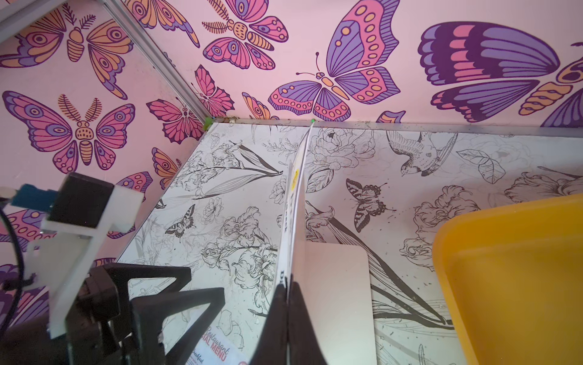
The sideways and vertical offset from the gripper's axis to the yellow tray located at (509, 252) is 26.6 cm to the right and 9.5 cm down.
